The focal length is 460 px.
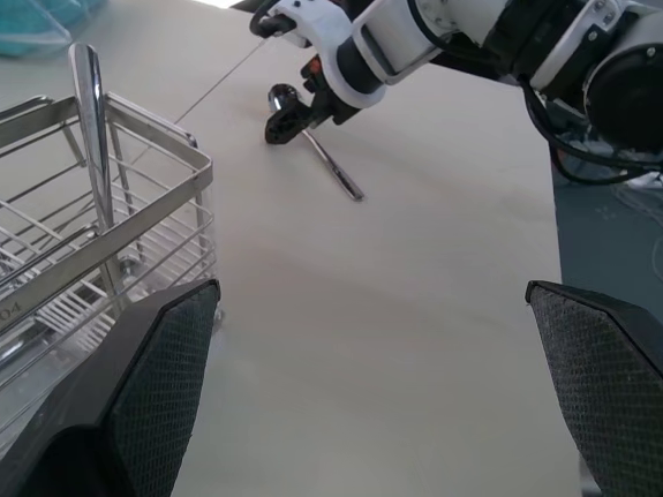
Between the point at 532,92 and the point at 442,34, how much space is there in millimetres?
73

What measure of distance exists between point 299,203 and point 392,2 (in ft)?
0.549

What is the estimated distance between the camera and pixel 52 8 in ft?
1.582

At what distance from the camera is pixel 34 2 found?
0.454 meters

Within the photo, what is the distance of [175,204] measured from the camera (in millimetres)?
192

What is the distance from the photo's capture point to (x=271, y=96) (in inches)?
18.39

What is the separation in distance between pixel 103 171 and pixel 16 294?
3.79 inches

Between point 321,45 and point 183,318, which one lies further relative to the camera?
point 321,45

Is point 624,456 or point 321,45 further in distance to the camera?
point 321,45

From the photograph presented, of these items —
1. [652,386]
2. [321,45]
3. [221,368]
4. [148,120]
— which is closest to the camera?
[652,386]

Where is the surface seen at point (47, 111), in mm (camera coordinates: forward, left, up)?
(203, 126, 61)

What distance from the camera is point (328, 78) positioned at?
1.238 ft

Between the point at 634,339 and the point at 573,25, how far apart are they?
25.7cm

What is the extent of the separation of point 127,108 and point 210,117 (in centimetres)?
25.8

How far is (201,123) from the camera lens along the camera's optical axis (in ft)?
1.481

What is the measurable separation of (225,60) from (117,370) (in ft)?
1.805

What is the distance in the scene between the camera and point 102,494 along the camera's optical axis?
5.9 cm

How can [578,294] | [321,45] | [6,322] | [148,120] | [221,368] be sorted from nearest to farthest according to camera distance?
1. [578,294]
2. [6,322]
3. [148,120]
4. [221,368]
5. [321,45]

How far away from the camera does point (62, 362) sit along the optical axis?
0.849ft

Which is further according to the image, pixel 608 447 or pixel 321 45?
pixel 321 45

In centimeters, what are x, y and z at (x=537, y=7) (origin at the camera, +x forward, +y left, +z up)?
(26.9, -12.1, 14.2)

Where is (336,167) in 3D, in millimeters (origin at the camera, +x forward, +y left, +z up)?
(427, -4, 75)

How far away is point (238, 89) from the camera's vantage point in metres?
0.507
